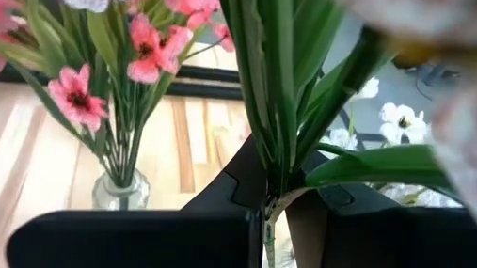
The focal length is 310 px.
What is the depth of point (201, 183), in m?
0.469
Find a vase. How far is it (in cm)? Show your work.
Pixel: (114, 197)
Edges: (93, 192), (149, 188)
Apparent size = sqrt((149 - 93)^2 + (192 - 188)^2) = 56 px
Physical size: about 5.3 cm
Depth = focal length * physical size / apparent size = 310 * 5.3 / 56 = 29.3 cm
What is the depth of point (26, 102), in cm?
46.8
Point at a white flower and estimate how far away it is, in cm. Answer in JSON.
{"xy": [403, 123], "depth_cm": 22.2}
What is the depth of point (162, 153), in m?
0.484
